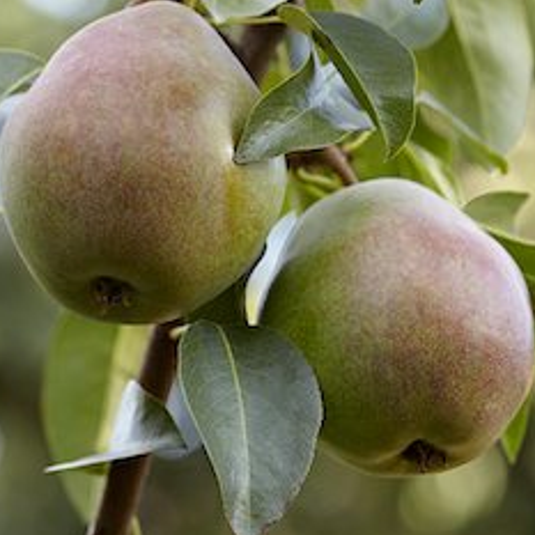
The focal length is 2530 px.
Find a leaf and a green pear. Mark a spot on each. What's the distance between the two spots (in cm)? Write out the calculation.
Leaf: at (251, 419), depth: about 61.3 cm
Green pear: at (138, 168), depth: about 60.1 cm
Offset in the image plane: about 6.6 cm
Depth offset = 61.3 - 60.1 = 1.2 cm
Straight-line distance = sqrt(offset in the image plane^2 + depth offset^2) = sqrt(6.6^2 + 1.2^2) = 6.7 cm
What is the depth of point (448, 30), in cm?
83.1
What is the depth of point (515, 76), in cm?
83.2
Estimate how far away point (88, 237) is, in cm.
60.6
